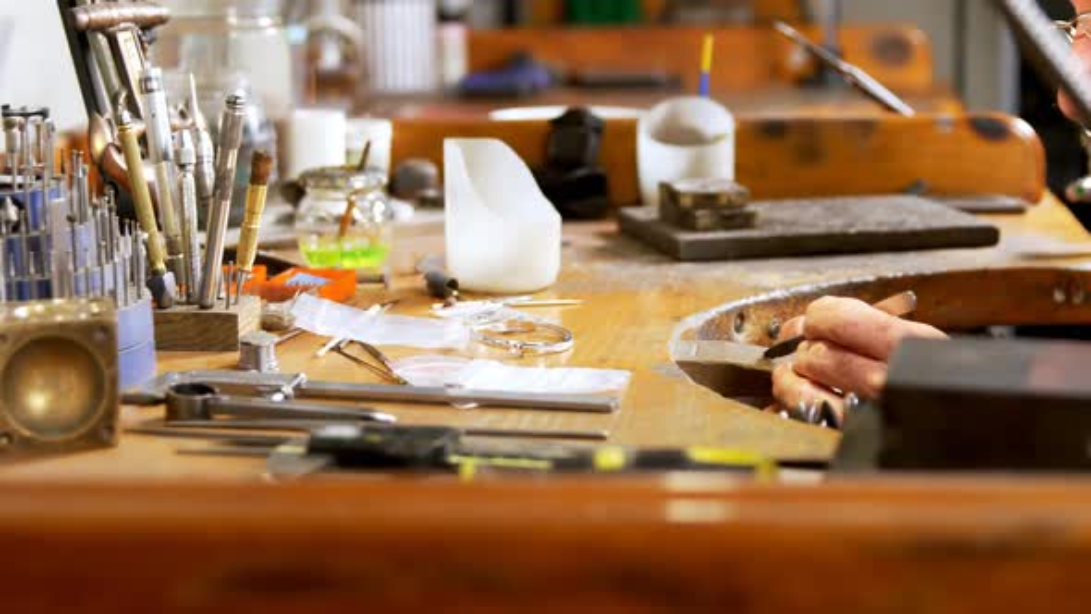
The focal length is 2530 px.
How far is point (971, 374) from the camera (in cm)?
116.7
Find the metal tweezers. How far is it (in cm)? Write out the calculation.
Position in the image: (847, 71)
Edge pixels: (773, 23), (912, 115)
Apparent size = √((912 - 773)² + (115 - 23)²) = 167 px
Actual size ≈ 14.3 cm
Depth = focal length · actual size / apparent size = 2530 · 14.3 / 167 = 216.6 cm
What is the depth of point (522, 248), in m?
1.708
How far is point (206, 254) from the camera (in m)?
1.515
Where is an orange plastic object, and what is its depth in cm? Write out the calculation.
Position in the image: (302, 283)
Edge pixels: (243, 287), (355, 283)
Apparent size = √((355 - 243)² + (287 - 283)²) = 112 px
Actual size ≈ 7.5 cm
Depth = focal length · actual size / apparent size = 2530 · 7.5 / 112 = 169.4 cm
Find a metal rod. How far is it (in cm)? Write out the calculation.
Position in the image: (222, 196)
Edge pixels: (206, 307), (237, 95)
Apparent size = √((237 - 206)² + (307 - 95)²) = 214 px
Actual size ≈ 12.7 cm
Depth = focal length · actual size / apparent size = 2530 · 12.7 / 214 = 150.1 cm
